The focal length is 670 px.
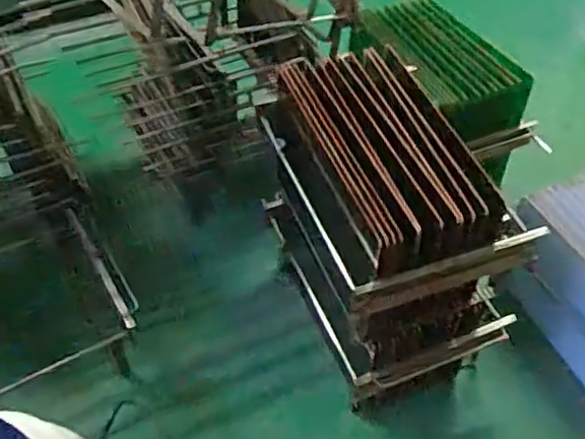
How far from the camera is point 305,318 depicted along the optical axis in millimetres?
1771

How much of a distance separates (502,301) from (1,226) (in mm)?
1267

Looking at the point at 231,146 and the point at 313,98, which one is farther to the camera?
the point at 231,146

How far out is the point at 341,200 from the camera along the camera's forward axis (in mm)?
1491

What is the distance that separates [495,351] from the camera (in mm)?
1727

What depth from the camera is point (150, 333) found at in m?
1.838

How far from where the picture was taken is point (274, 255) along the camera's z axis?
6.019 ft

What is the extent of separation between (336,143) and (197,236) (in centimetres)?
57.2

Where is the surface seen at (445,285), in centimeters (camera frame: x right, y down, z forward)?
(30.0, 12.9, 129.9)

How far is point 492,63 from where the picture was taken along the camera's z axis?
6.447 ft

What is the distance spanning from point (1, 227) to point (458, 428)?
1.248m

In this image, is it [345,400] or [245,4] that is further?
[245,4]

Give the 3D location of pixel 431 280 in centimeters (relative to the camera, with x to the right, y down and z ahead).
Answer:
(27.0, 11.9, 128.6)

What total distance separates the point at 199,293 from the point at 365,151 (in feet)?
2.186

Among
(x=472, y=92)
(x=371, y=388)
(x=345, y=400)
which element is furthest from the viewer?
(x=472, y=92)

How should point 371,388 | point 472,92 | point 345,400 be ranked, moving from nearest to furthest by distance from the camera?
point 371,388 < point 345,400 < point 472,92

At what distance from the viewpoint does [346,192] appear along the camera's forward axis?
1492mm

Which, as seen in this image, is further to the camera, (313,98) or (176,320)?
(176,320)

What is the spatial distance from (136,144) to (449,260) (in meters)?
0.874

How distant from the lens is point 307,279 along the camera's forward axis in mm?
1777

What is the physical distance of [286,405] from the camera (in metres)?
1.697

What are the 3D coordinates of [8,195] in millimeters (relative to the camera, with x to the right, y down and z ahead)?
(-692, -58, 1645)

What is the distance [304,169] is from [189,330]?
605mm
